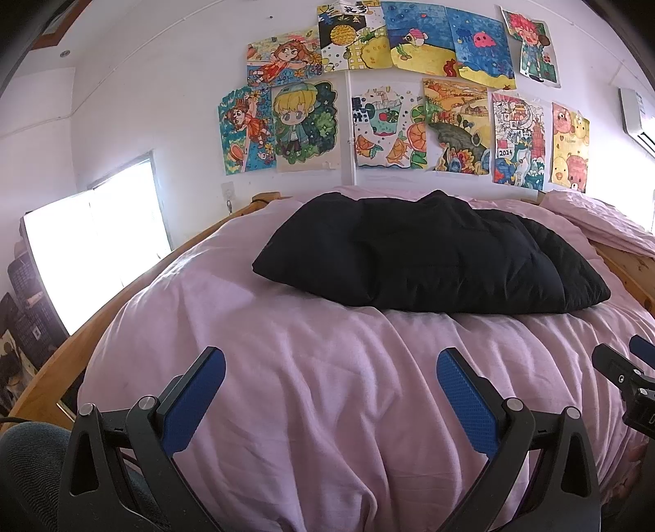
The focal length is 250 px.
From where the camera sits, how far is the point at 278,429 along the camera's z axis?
165 mm

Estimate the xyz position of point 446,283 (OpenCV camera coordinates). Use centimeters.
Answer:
(13.6, 0.9, 26.8)

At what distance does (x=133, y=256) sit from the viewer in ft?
3.69

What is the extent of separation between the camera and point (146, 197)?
3.357ft

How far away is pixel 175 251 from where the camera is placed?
48.0cm

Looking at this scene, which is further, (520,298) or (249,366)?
(520,298)

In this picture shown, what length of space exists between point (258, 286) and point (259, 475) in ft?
0.75

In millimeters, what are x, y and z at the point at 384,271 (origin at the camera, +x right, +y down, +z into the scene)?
(64, -5, 285)

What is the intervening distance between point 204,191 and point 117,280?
79.7 centimetres

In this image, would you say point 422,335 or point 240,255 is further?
point 240,255

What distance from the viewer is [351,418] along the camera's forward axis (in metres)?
0.17

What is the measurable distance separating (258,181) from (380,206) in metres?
0.71

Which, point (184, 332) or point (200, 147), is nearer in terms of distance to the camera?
point (184, 332)

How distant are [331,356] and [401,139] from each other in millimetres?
791

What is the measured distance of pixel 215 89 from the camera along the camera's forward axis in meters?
0.73

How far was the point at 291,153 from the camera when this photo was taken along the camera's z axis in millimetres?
832

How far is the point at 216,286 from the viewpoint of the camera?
12.05 inches

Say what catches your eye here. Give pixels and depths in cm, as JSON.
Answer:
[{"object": "pink bedcover", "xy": [307, 409], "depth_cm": 17.6}, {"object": "black padded garment", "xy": [429, 254], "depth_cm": 27.4}]
